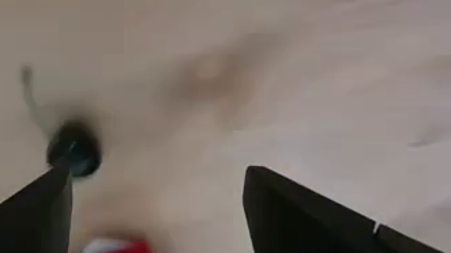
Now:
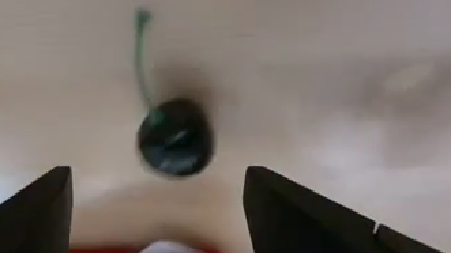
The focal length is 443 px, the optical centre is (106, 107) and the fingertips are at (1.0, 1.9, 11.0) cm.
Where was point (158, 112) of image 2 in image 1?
[56, 136]
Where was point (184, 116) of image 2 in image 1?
[74, 134]
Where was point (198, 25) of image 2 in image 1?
[64, 69]
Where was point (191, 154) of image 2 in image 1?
[84, 157]
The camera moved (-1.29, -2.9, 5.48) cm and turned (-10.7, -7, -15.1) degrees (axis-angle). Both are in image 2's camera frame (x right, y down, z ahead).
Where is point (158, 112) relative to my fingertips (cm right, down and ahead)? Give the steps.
In image 1: (56, 136)
Lens distortion: small
With the camera's turn undone = (56, 136) rotated by (10.7, 7, 15.1) degrees = (115, 47)
Parallax in y = 47 − 112 = -65 px
Pixels from centre = 47 − 107 = -60 px
Depth = (focal length × move down − pixels from centre × move ahead) / parallax = (443 × (-2.9) − (-60) × 5.48) / (-65) = (-1284.7 − (-328.8)) / (-65) = -955.9 / (-65) = 14.7 cm
Right of the camera = (x − centre x) × depth / focal length = (158 − 106) × 14.7 / 443 = 1.7 cm
Down from the camera = (y − centre y) × depth / focal length = (112 − 107) × 14.7 / 443 = 0.2 cm
Offset = (right, down, depth) − fingertips = (1.7, 0.2, 14.7) − (1.0, 1.9, 11.0) = (0.7, -1.7, 3.7) cm
Is that point where the fingertips would close? no
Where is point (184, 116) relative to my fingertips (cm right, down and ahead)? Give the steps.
In image 1: (74, 134)
Lens distortion: small
With the camera's turn undone = (74, 134) rotated by (10.7, 7, 15.1) degrees = (133, 50)
Parallax in y = 50 − 116 = -66 px
Pixels from centre = 50 − 107 = -57 px
Depth = (focal length × move down − pixels from centre × move ahead) / parallax = (443 × (-2.9) − (-57) × 5.48) / (-66) = (-1284.7 − (-312.36)) / (-66) = -972.34 / (-66) = 14.7 cm
Right of the camera = (x − centre x) × depth / focal length = (184 − 106) × 14.7 / 443 = 2.6 cm
Down from the camera = (y − centre y) × depth / focal length = (116 − 107) × 14.7 / 443 = 0.3 cm
Offset = (right, down, depth) − fingertips = (2.6, 0.3, 14.7) − (1.0, 1.9, 11.0) = (1.6, -1.6, 3.7) cm
Is that point where the fingertips would close? no
